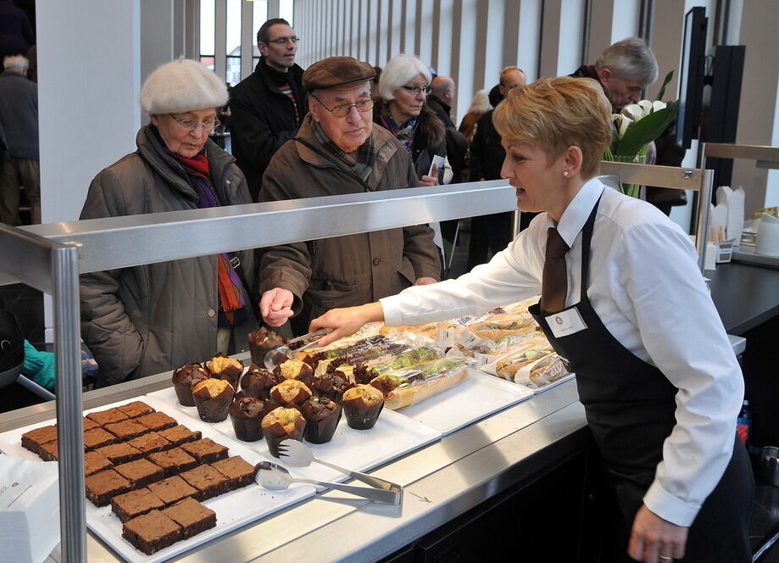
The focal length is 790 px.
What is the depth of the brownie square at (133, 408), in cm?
172.5
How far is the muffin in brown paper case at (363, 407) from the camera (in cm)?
173.0
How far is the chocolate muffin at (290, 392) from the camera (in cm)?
174.8
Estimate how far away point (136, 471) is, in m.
1.457
